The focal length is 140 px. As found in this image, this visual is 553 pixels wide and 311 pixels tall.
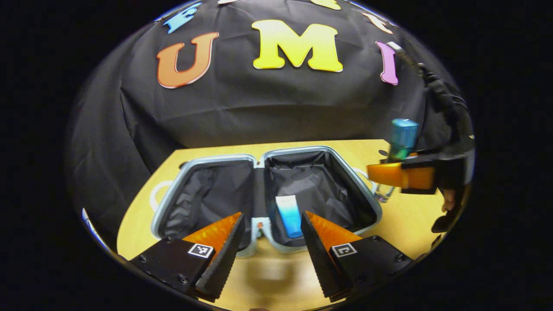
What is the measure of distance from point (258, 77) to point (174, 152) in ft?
1.761

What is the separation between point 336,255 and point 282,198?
254mm

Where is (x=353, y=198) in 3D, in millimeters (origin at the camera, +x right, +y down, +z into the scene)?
(184, 106, 275)

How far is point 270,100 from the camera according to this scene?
465 millimetres

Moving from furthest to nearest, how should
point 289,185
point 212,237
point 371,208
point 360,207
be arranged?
1. point 289,185
2. point 360,207
3. point 371,208
4. point 212,237

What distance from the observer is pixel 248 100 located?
0.459 m

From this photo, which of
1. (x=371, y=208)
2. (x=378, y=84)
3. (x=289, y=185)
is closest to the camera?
(x=371, y=208)

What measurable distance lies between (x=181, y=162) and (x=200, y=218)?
1.176 ft

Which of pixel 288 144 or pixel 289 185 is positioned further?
pixel 288 144

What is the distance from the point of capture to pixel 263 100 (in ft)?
1.519

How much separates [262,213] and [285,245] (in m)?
0.074

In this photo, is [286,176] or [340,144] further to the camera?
[340,144]

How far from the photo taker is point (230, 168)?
1.233ft

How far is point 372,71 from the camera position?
38.0 cm

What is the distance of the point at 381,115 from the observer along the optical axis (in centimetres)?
52.3

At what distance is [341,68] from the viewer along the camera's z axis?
0.392 meters

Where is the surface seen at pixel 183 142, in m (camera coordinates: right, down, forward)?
(-0.424, -0.081, 0.538)

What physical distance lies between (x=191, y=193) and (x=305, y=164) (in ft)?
1.103

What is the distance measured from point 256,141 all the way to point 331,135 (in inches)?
13.07

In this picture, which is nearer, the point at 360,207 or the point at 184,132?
the point at 360,207

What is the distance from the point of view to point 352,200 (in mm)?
276

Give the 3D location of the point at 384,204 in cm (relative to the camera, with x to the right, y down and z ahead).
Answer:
(31.4, 14.9, 28.1)

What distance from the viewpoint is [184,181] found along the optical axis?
1.029 ft
